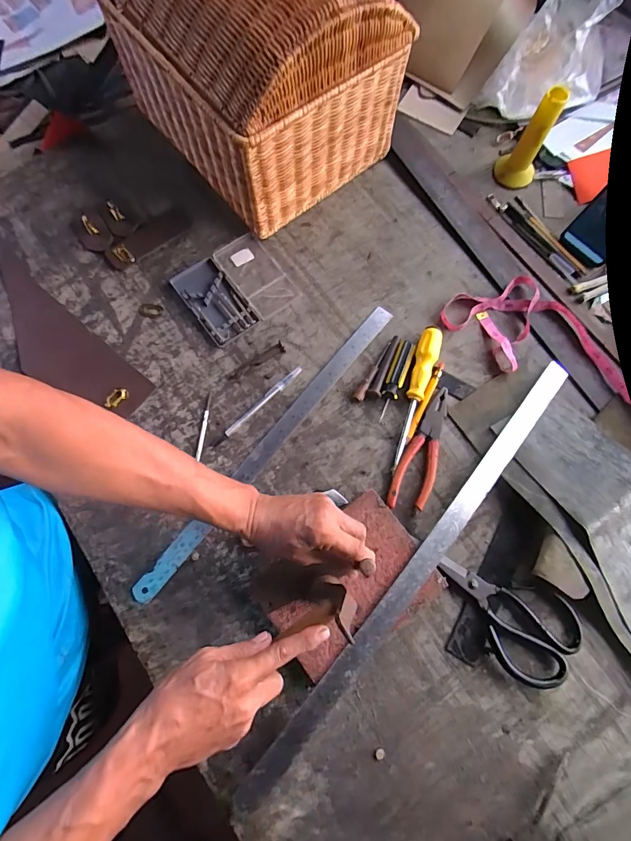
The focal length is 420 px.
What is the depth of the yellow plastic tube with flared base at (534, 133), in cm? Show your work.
Edge pixels: (557, 85), (505, 188)
Physical span ≈ 16.5 cm
Span in pixels = √((557 - 505)² + (188 - 85)²) = 115 px
Depth = focal length × physical span / span in pixels = 420 × 16.5 / 115 = 60.3 cm
